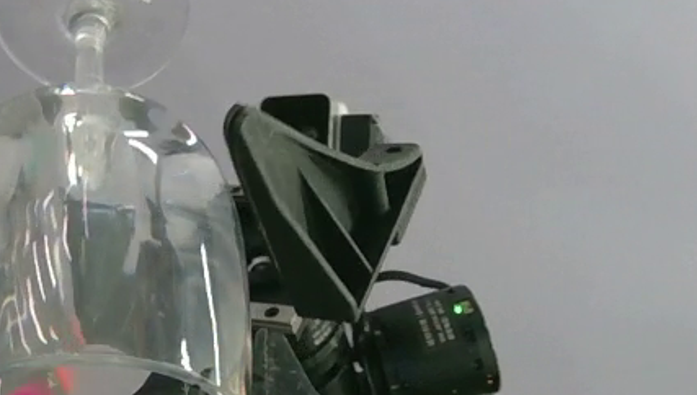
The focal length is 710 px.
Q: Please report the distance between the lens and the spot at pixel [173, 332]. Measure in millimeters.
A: 122 millimeters
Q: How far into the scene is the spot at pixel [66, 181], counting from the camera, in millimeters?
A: 135 millimeters
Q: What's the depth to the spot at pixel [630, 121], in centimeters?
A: 76.6 centimeters
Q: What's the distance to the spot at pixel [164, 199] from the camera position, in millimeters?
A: 141 millimeters
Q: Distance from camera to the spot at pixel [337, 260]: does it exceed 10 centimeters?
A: yes
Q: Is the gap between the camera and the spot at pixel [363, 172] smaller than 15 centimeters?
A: no
